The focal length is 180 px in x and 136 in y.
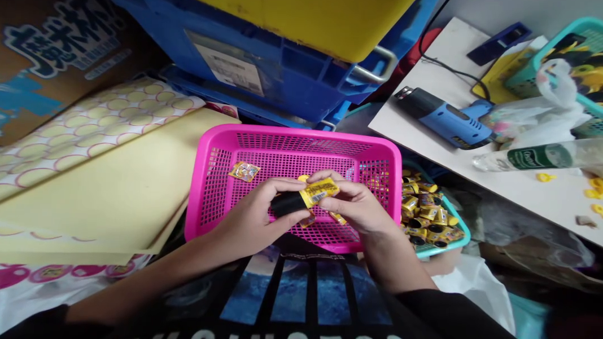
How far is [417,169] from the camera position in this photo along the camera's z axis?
2.033 ft

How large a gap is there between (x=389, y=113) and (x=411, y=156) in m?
0.269

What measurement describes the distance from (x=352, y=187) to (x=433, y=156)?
36.2 cm

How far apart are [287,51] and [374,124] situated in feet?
1.053

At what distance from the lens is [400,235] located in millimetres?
238

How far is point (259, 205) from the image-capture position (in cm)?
17.8

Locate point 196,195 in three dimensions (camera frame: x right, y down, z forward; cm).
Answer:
(-15.9, 5.1, 26.3)

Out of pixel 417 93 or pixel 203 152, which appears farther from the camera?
pixel 417 93

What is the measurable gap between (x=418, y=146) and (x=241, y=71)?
17.71 inches

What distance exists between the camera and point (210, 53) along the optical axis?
25.6 cm

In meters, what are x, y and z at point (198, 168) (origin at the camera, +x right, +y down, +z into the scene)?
(-0.158, -0.002, 0.263)

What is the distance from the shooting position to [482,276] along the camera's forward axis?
0.632m

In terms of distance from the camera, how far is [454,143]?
0.444 m

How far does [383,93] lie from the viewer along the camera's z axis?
2.175 ft

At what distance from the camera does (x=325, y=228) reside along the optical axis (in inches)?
14.60

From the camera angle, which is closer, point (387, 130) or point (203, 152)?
point (203, 152)

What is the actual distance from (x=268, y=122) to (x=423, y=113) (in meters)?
0.365

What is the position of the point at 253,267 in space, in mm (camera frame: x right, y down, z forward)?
(-47, 125, 178)

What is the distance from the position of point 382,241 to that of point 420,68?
1.965ft

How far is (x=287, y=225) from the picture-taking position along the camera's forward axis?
7.68 inches
